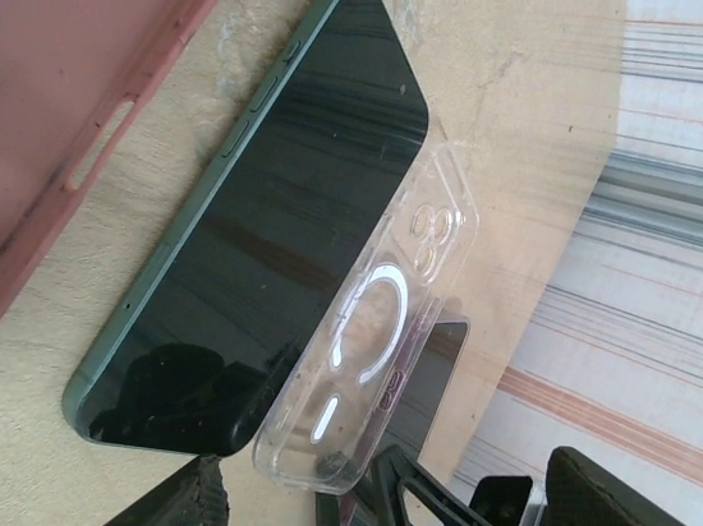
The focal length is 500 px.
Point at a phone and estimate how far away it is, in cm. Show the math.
Position in the image: (184, 370)
Edge pixels: (138, 445), (395, 34)
Size in pixels = √((395 − 138)² + (445 − 34)²) = 485 px
True size ≈ 14.7 cm
Distance from the camera = focal length × true size / size in pixels = 500 × 14.7 / 485 = 15.2 cm
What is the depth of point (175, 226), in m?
0.13
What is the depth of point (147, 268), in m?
0.12
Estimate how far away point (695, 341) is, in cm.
49.9
